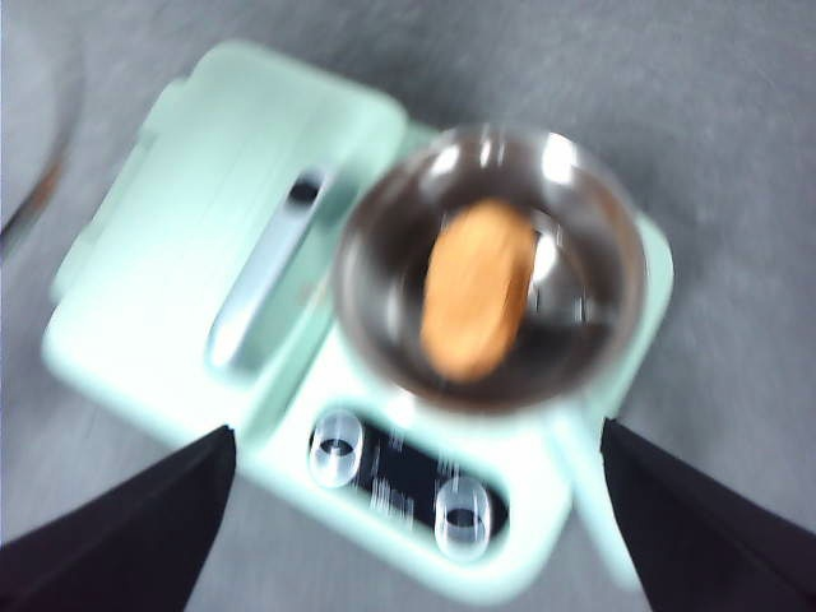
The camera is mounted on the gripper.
From the tips of the fingers, how far forward along the approach axis is the steamer @ (x=383, y=274)? Answer: 17.3 cm
Should the TCP slide left or right to align with the blurred potato @ (x=476, y=288)? Answer: right
State whether the steamer @ (x=383, y=274) appears left or right of the gripper. Answer: left
What's the z-distance of the blurred potato @ (x=476, y=288) from the camera? Answer: 28.1 cm
